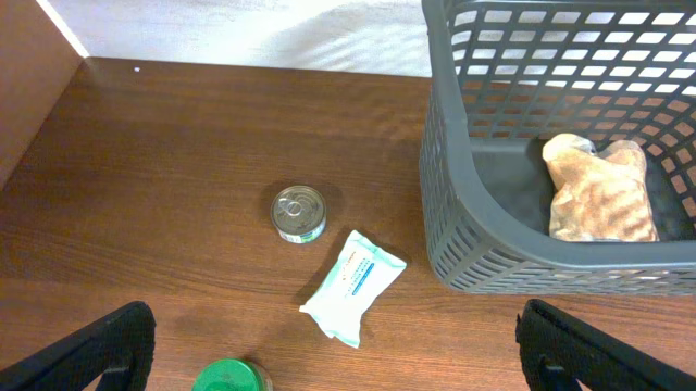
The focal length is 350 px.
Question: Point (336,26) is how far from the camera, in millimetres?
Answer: 578 millimetres from the camera.

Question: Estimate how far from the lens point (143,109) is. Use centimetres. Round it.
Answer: About 61 centimetres from the camera.

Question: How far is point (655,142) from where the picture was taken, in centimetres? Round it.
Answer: It's roughly 51 centimetres from the lens.

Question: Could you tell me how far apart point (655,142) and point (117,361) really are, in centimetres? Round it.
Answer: Somewhere around 67 centimetres.

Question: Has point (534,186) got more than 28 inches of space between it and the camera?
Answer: No

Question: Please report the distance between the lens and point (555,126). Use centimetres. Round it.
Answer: I'd estimate 51 centimetres.

